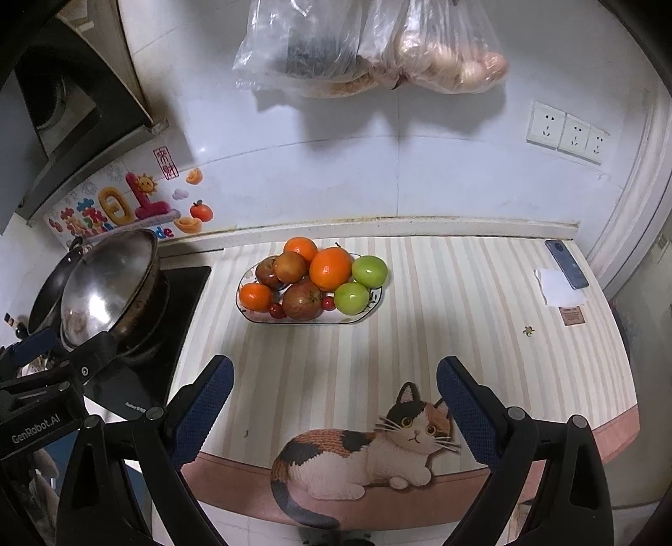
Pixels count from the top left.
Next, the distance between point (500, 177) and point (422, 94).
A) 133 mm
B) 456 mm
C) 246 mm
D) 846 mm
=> C
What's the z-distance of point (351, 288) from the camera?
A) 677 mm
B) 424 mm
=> B
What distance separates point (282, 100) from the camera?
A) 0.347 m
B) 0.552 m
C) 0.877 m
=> A
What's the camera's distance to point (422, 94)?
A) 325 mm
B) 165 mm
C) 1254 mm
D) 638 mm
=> A
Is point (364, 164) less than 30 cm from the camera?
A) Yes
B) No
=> B
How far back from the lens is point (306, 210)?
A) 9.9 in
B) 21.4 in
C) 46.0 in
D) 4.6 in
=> B
